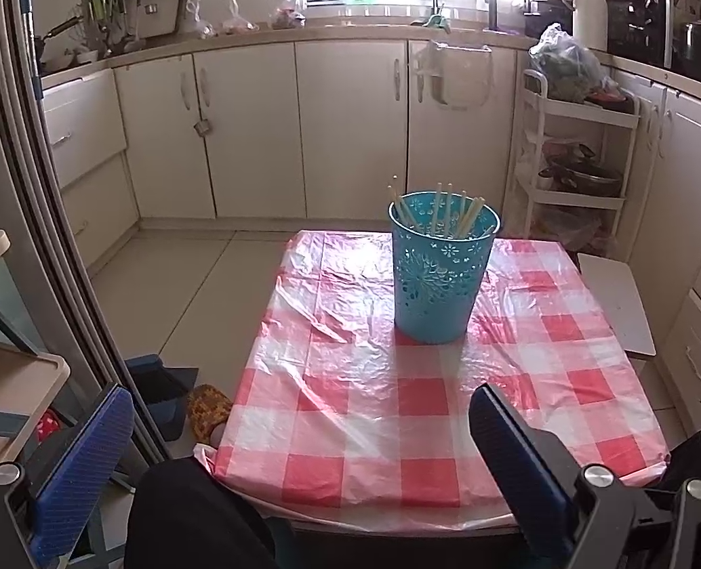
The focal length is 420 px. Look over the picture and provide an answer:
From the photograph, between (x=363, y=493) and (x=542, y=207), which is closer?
(x=363, y=493)

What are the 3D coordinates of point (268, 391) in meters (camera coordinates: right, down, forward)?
(-0.090, 0.120, 0.451)

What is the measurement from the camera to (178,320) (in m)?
1.205

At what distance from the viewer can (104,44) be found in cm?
147.8

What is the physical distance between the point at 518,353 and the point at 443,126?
1016mm

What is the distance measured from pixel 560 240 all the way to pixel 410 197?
979 millimetres

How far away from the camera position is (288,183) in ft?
4.881

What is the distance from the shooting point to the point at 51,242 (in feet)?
1.310

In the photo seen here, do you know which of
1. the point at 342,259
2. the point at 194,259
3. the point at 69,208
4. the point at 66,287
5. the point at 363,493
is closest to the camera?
the point at 363,493

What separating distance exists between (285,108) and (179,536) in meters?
1.330

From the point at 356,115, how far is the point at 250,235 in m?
0.641

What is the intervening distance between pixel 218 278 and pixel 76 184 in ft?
1.995

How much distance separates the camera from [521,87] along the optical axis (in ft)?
3.856

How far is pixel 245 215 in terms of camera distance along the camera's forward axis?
1587 mm

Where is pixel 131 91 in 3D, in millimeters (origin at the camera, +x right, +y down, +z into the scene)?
(-801, -727, 1282)

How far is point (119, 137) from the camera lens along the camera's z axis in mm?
1359

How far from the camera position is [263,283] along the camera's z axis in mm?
1361

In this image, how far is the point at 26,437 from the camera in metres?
0.289

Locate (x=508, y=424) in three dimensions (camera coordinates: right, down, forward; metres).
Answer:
(0.039, 0.034, 0.094)

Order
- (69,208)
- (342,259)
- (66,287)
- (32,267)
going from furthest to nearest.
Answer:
(69,208) → (342,259) → (66,287) → (32,267)

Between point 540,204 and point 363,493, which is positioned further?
point 540,204

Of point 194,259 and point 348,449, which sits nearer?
point 348,449

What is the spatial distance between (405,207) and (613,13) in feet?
4.827
